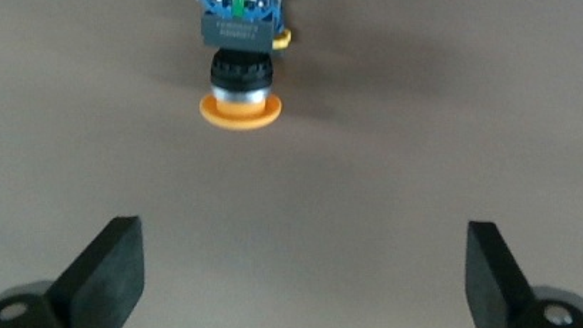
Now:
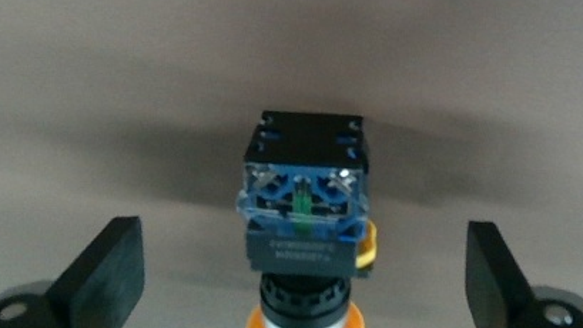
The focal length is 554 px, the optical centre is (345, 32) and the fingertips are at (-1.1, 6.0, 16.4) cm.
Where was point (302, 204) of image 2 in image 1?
out of view
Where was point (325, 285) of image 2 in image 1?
[253, 61]
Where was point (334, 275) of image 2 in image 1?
[258, 51]
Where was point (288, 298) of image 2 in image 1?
[228, 68]
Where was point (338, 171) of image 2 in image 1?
out of view
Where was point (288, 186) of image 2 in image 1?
out of view
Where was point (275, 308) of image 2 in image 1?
[220, 76]
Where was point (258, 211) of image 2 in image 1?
[210, 1]
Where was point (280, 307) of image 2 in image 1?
[222, 75]
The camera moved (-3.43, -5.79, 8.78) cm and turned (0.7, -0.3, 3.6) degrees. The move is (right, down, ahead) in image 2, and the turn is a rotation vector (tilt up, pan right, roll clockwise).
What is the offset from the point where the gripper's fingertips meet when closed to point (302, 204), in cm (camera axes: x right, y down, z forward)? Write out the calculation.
Same point in image 1: out of view, so can't triangulate
Depth ≈ 15.5 cm
Right of the camera = (x - centre x) · depth / focal length = (302 - 345) · 15.5 / 554 = -1.2 cm
Down from the camera = (y - centre y) · depth / focal length = (204 - 32) · 15.5 / 554 = 4.8 cm
From the fingertips = (right, down, depth) - fingertips = (-1.2, 4.8, 15.5) - (-1.1, 6.0, 16.4) = (-0.1, -1.2, -0.9) cm
Is that point where the fingertips would close? maybe
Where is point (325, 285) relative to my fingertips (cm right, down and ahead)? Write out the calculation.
Same point in image 1: (253, 61)
Lens distortion: small
Without the rotation = (253, 61) rotated by (-0.7, 0.3, -3.6) degrees = (258, 73)
Disparity in y = 73 - 285 = -212 px
Pixels from centre = 73 - 32 = 41 px
Depth = (focal length · move down - pixels from centre · move ahead) / disparity = (554 · (-5.79) - 41 · 8.78) / (-212) = (-3207.66 - 359.98) / (-212) = -3567.64 / (-212) = 16.8 cm
Right of the camera = (x - centre x) · depth / focal length = (325 - 345) · 16.8 / 554 = -0.6 cm
Down from the camera = (y - centre y) · depth / focal length = (285 - 32) · 16.8 / 554 = 7.7 cm
From the fingertips = (right, down, depth) - fingertips = (-0.6, 7.7, 16.8) - (-1.1, 6.0, 16.4) = (0.5, 1.7, 0.4) cm
Is that point where the fingertips would close? no
